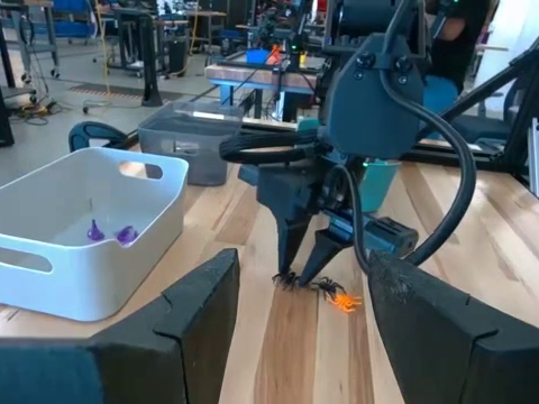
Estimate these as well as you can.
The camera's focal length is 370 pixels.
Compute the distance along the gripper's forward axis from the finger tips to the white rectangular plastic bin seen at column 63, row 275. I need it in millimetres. about 146 mm
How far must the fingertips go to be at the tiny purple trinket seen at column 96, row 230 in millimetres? about 374 mm
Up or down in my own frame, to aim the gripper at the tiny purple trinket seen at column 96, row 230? down
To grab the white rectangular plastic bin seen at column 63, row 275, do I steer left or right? left
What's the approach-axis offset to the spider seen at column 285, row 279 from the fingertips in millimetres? about 230 mm
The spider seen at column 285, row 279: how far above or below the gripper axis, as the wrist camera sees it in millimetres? 145 mm down
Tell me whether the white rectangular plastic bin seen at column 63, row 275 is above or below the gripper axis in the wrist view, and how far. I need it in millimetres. 91 mm down
